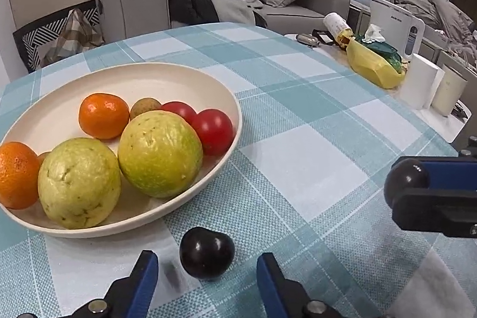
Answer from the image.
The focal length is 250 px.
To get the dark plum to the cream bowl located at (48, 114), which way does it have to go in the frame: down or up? up
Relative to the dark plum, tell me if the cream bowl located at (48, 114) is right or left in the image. left
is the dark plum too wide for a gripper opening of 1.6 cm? yes
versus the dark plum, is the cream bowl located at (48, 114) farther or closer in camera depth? farther
